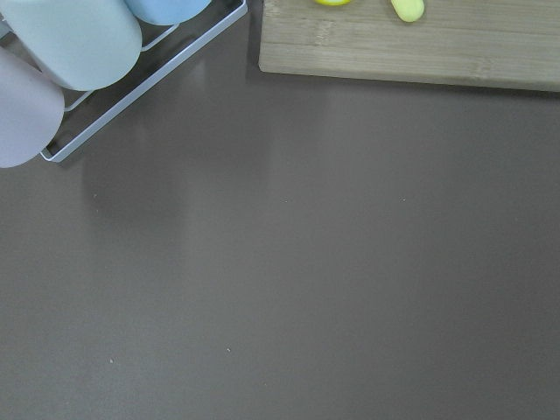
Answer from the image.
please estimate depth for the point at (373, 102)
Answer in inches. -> approx. 14in
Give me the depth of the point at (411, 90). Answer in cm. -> approx. 35cm
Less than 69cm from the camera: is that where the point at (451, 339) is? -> yes
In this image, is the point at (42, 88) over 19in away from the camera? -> no
